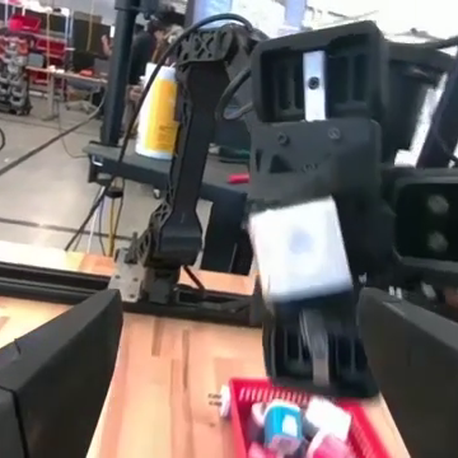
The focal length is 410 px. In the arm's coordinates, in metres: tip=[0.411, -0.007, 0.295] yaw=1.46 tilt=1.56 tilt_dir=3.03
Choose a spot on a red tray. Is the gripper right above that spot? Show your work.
Red tray: at (249, 389)
Spot straight below the gripper: below the picture
Gap right in the picture ≈ 0.088 m
Gap up in the picture ≈ 0.284 m
Picture right, in the arm's axes = (cos(yaw), sin(yaw)) = (cos(1.46), sin(1.46)) = (0.111, 0.994)
Picture up, in the arm's axes = (-sin(yaw), cos(yaw)) = (-0.994, 0.111)
Move = gap right · picture right + gap up · picture up = 0.088 · (0.111, 0.994) + 0.284 · (-0.994, 0.111) = (-0.273, 0.119) m
Goal = tip + move = (0.411, -0.007) + (-0.273, 0.119) = (0.138, 0.112) m
Length of the move = √((-0.273)² + 0.119²) = 0.298 m
Lined up (within 0.02 m)? 0.298 ≥ 0.02, so no
